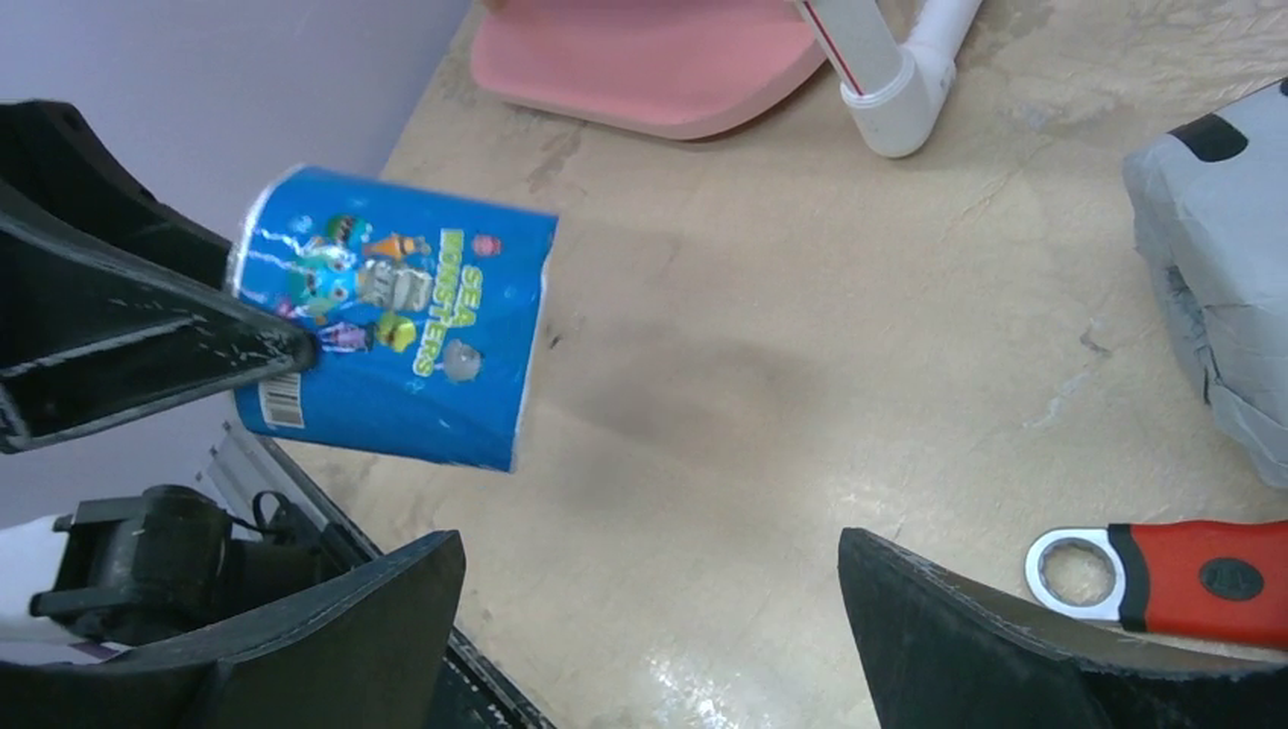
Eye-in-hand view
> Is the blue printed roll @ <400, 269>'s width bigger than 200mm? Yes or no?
no
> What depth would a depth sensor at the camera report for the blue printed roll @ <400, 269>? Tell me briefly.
Close to 223mm.
